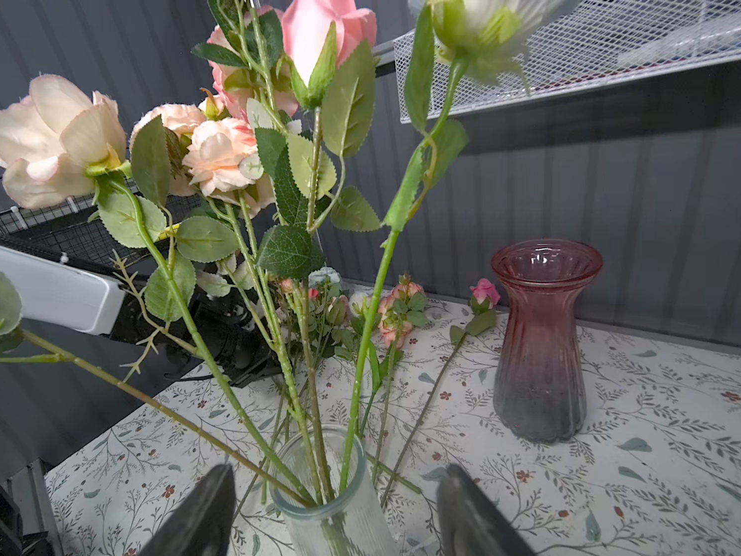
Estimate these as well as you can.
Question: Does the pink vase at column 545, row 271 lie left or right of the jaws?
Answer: right

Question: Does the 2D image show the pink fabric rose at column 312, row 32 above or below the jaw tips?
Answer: above

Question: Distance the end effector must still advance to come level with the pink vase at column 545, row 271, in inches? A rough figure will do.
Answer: 11 in

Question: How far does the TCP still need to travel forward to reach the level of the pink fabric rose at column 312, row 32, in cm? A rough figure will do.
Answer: 17 cm

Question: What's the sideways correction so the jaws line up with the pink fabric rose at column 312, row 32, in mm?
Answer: left 11 mm

